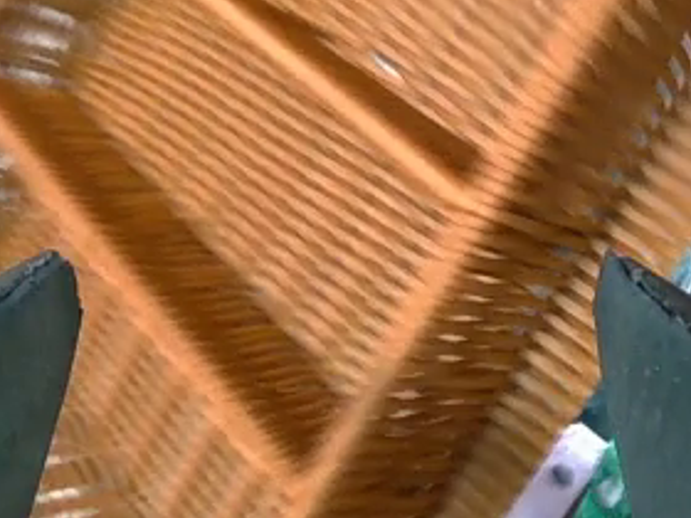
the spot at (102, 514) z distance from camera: 35.8 cm.
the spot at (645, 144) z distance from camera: 24.5 cm.
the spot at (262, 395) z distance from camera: 28.2 cm.
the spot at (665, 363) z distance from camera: 11.6 cm.
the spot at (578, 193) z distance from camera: 23.8 cm.
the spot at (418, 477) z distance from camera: 26.3 cm.
